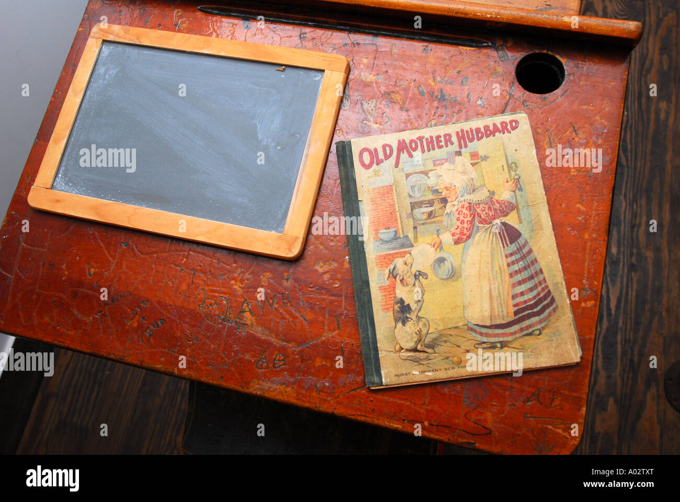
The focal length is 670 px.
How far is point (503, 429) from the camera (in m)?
0.582
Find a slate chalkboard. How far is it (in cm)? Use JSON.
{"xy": [194, 137], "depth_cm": 66.3}
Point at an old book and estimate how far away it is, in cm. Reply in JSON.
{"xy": [454, 253], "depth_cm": 60.6}
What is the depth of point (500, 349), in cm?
58.9
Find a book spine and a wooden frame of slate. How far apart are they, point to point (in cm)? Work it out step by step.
Book spine: at (360, 267), depth ≈ 61.6 cm
Wooden frame of slate: at (180, 220), depth ≈ 63.8 cm
Gap across the image ≈ 17.7 cm
Depth gap = 63.8 - 61.6 = 2.2 cm
Distance = sqrt(gap across the image^2 + depth gap^2) = sqrt(17.7^2 + 2.2^2) = 17.8 cm
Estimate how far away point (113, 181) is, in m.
0.659
